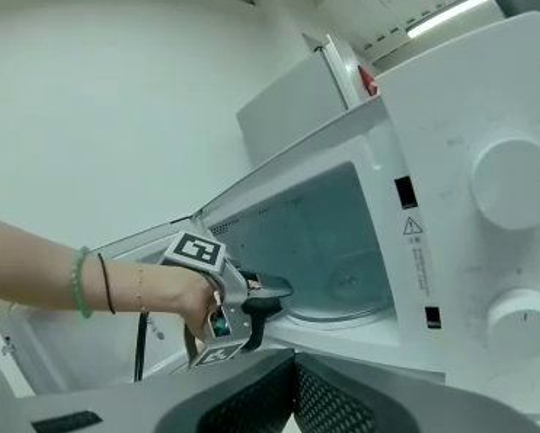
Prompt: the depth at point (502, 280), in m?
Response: 0.073 m

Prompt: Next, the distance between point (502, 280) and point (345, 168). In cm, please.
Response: 13.1 cm

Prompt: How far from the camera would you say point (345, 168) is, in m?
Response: 0.167 m

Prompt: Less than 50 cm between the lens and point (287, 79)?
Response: no

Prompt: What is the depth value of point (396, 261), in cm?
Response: 15.1 cm

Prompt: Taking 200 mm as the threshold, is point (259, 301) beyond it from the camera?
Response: yes

